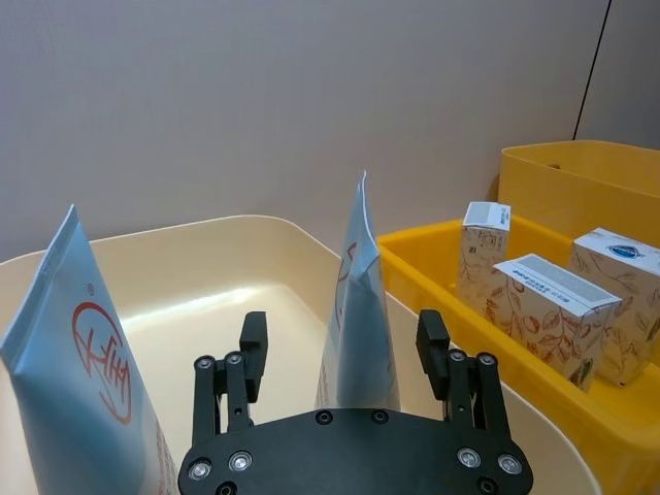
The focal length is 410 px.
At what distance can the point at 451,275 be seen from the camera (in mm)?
423

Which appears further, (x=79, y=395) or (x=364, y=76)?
(x=364, y=76)

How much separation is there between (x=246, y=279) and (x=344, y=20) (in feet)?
0.845

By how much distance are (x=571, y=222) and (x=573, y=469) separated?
324 millimetres

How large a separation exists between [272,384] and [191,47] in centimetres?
26.7

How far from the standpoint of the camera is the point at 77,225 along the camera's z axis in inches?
5.15

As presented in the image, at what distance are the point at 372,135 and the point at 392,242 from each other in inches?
4.94

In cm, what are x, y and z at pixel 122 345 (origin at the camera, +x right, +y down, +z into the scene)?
(-7.0, 3.3, 13.6)

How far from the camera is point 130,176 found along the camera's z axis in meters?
0.335

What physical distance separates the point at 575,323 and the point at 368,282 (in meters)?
0.143

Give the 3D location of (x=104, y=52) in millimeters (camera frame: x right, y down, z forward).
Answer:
(-163, -143, 292)

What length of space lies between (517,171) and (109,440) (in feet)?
1.569

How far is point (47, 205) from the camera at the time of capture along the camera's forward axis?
12.48 inches

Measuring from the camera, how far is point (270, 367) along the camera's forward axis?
1.039 feet

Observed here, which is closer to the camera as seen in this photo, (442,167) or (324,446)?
(324,446)

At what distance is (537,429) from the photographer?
18.1 centimetres

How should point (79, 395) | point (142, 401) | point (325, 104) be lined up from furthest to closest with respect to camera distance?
point (325, 104) → point (142, 401) → point (79, 395)

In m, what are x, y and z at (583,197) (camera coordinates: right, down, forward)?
(0.253, -0.052, 0.401)

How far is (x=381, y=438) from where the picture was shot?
0.395 ft

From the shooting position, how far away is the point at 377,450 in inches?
4.60

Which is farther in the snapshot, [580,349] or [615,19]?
[615,19]

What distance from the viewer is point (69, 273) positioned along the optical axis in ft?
0.368

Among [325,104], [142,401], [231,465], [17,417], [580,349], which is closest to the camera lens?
[231,465]
